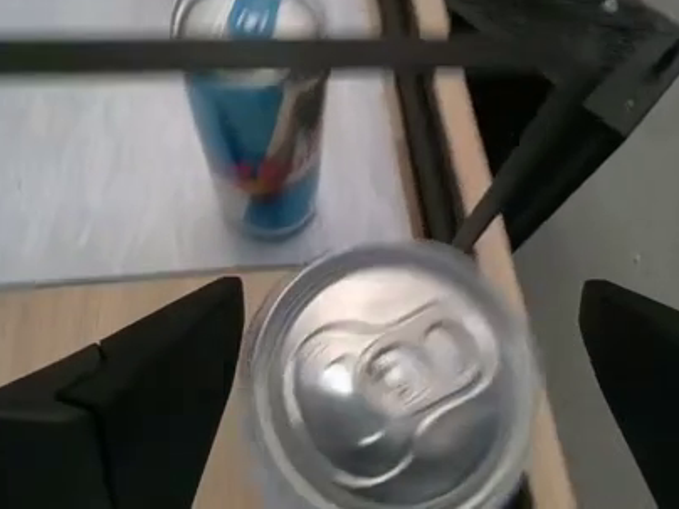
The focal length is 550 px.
Operator: How much should the end effector move right or left, up or down, and forward or back to get to the round metal can at pixel x=389, y=360 in m?
Robot: 0.005 metres left, 0.010 metres down and 0.006 metres back.
